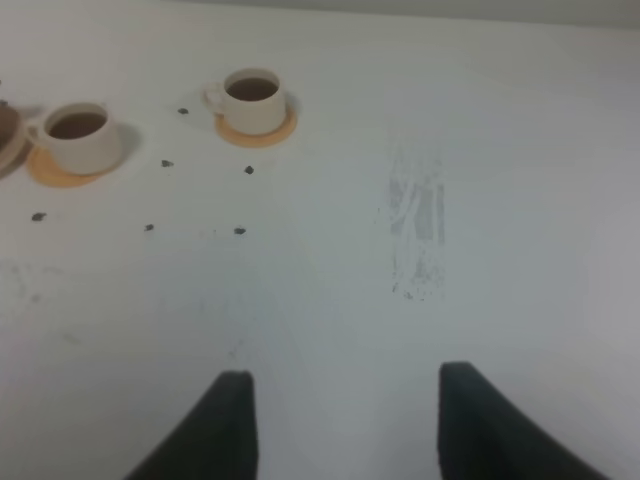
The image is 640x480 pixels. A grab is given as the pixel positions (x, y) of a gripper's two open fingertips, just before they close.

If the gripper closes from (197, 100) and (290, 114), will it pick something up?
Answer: Yes

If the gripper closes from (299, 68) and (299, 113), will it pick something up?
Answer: No

